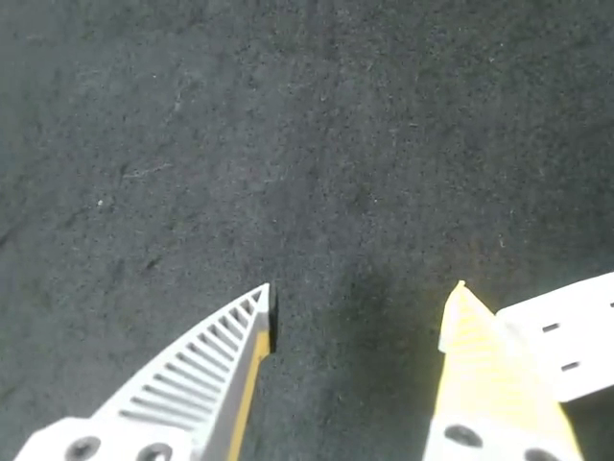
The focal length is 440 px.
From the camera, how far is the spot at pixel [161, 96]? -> Close to 193 millimetres.
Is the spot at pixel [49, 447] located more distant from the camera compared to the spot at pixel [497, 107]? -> no
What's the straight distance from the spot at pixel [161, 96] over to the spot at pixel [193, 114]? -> 18 millimetres or so.
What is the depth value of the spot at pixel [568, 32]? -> About 172 millimetres from the camera.
